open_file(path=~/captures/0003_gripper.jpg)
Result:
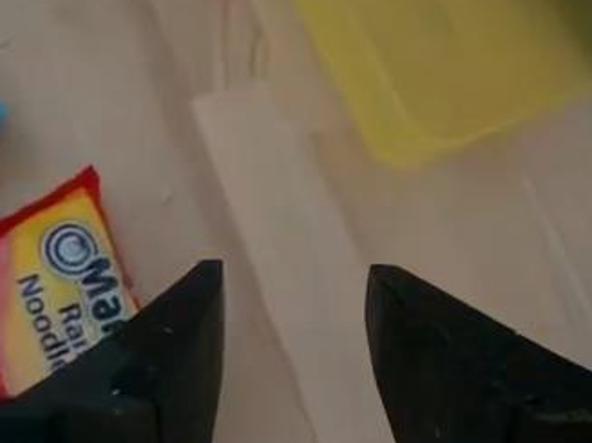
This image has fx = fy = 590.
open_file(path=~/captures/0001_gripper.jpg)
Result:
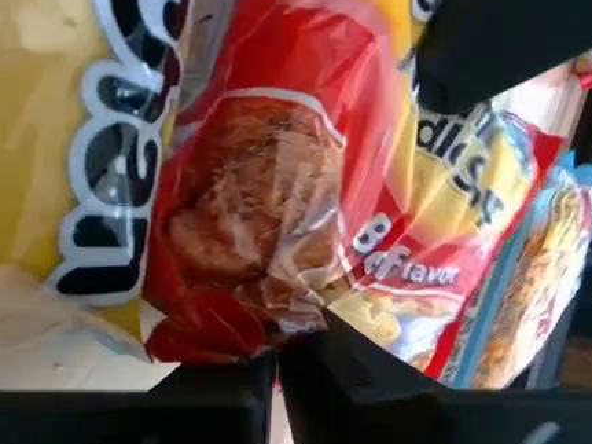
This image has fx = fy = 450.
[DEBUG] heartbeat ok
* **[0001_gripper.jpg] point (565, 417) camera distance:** 3.8 cm
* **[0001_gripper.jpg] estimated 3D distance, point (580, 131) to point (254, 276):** 41.0 cm
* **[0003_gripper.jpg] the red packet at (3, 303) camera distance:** 20.8 cm
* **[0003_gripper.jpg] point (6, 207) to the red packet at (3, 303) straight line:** 6.2 cm
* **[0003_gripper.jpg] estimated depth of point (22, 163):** 25.8 cm
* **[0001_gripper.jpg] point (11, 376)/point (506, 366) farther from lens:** point (506, 366)
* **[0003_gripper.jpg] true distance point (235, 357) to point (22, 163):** 13.1 cm
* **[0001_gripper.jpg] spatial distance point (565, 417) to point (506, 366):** 20.5 cm
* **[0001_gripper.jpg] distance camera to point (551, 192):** 20.6 cm
